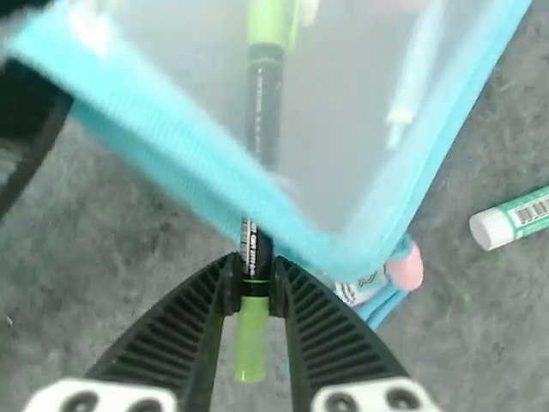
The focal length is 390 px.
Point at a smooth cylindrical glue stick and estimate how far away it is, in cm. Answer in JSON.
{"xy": [509, 219], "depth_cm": 20.0}
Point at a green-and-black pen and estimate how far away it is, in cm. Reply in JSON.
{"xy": [250, 344], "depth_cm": 12.9}
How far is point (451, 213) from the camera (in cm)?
21.4
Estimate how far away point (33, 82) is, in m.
0.11
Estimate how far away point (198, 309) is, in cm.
10.4
